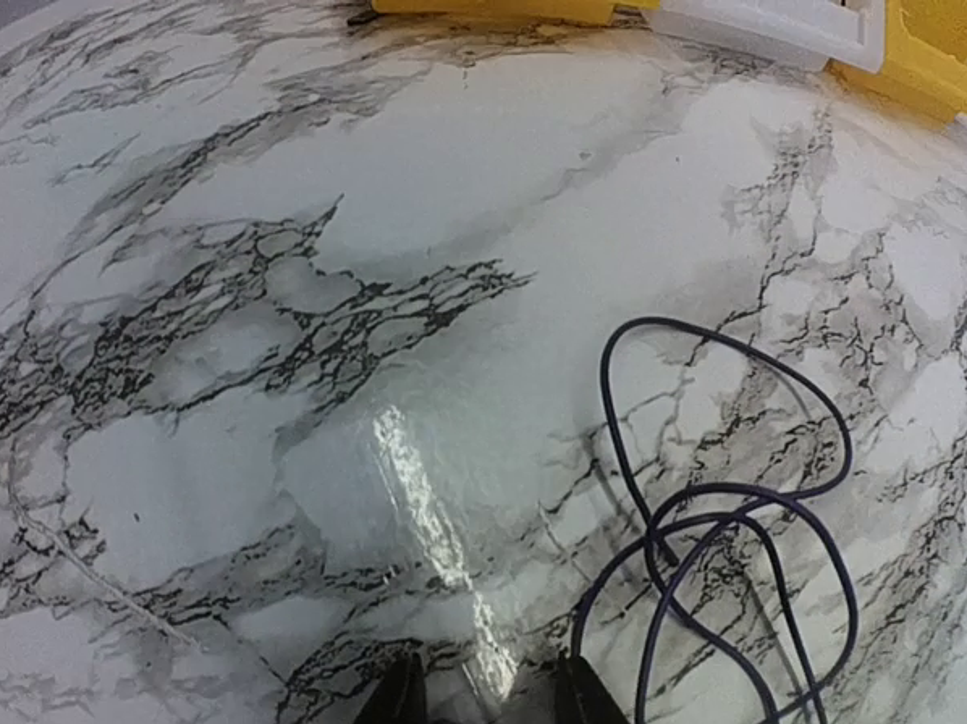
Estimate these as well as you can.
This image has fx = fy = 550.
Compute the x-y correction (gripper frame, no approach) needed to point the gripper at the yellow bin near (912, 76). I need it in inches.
8.3 inches to the right; 6.2 inches up
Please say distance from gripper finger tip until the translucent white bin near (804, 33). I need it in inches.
10.3 inches
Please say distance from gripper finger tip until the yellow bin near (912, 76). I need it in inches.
12.3 inches
